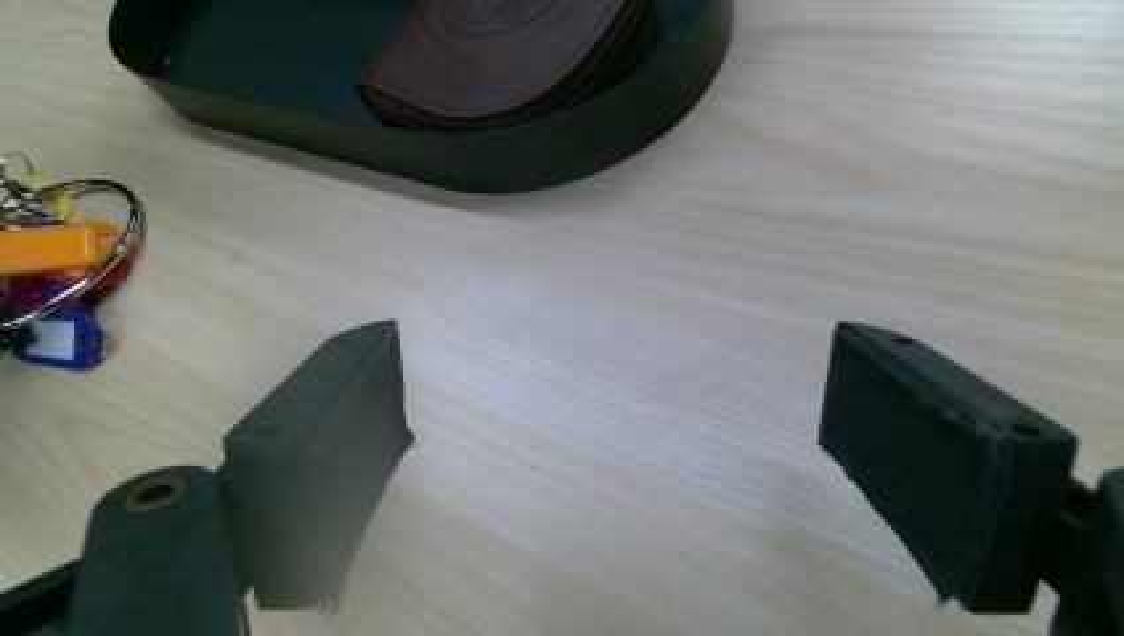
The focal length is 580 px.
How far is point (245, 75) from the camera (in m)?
0.273
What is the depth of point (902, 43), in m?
0.185
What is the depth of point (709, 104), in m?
0.194
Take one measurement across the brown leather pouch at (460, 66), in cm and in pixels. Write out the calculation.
Physical size ≈ 8.7 cm
Opposite edges: (369, 66), (613, 66)
Size in pixels = 613 − 369 = 244 px
